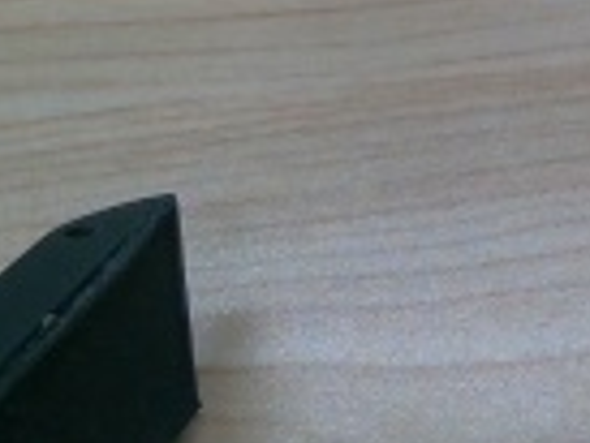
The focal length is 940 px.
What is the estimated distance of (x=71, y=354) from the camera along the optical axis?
0.244 feet

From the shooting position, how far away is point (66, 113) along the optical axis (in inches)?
5.01

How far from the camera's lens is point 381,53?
12.3 cm

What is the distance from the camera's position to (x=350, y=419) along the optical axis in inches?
4.04

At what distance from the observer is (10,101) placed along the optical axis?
0.130m

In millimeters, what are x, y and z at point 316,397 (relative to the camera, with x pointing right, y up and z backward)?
(3, -19, -104)

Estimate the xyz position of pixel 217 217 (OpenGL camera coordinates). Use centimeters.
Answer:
(-0.9, 0.1, -11.7)

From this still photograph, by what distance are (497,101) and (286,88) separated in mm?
27

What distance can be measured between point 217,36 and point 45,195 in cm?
3.0

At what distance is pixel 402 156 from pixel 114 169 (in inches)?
1.40

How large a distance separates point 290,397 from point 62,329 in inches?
1.47

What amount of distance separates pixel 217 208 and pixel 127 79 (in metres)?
0.024

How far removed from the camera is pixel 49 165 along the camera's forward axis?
0.124m

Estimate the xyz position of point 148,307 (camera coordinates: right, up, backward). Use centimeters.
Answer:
(-1.2, -0.7, -8.5)

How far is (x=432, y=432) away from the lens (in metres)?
0.100

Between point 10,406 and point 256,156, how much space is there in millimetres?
58

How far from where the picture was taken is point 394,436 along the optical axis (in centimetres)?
10.1

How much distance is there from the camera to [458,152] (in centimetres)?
11.4
